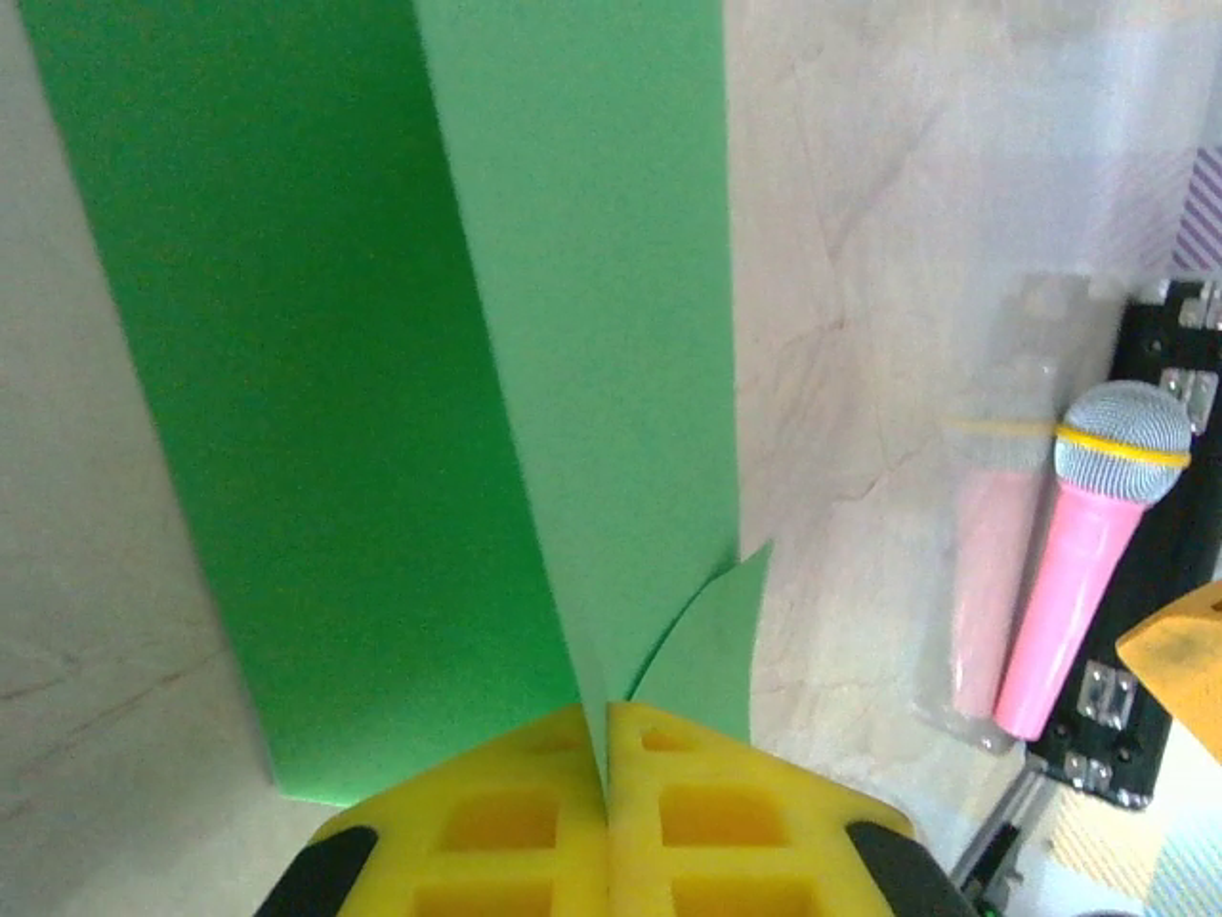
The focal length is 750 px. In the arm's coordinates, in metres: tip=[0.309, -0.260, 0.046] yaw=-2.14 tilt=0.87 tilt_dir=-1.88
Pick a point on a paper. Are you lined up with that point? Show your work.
Paper: pixel (382, 383)
Spot straight below the gripper: (540, 709)
Error right in the picture ≈ -0.017 m
Error up in the picture ≈ 0.046 m
Picture right, in the arm's axes = (cos(yaw), sin(yaw)) = (cos(-2.14), sin(-2.14)) = (-0.539, -0.842)
Picture up, in the arm's axes = (-sin(yaw), cos(yaw)) = (0.842, -0.539)
Move = error right · picture right + error up · picture up = -0.017 · (-0.539, -0.842) + 0.046 · (0.842, -0.539) = (0.048, -0.010) m
Goal = tip + move = (0.309, -0.260) + (0.048, -0.010) = (0.357, -0.270) m
Length of the move = √(0.048² + (-0.010)²) = 0.049 m
Lined up (within 0.02 m)? 0.049 ≥ 0.02, so no
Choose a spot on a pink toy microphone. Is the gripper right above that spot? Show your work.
Pink toy microphone: pixel (1098, 554)
Spot straight below the gripper: (540, 709)
Error right in the picture ≈ 0.330 m
Error up in the picture ≈ -0.072 m (as if seen from straight overhead; perspective puts the point's pixel above the landing spot)
Picture right, in the arm's axes = (cos(yaw), sin(yaw)) = (cos(-2.14), sin(-2.14)) = (-0.539, -0.842)
Picture up, in the arm's axes = (-sin(yaw), cos(yaw)) = (0.842, -0.539)
Move = error right · picture right + error up · picture up = 0.330 · (-0.539, -0.842) + (-0.072) · (0.842, -0.539) = (-0.238, -0.239) m
Goal = tip + move = (0.309, -0.260) + (-0.238, -0.239) = (0.071, -0.499) m
Length of the move = √((-0.238)² + (-0.239)²) = 0.337 m
Lined up (within 0.02 m)? 0.337 ≥ 0.02, so no
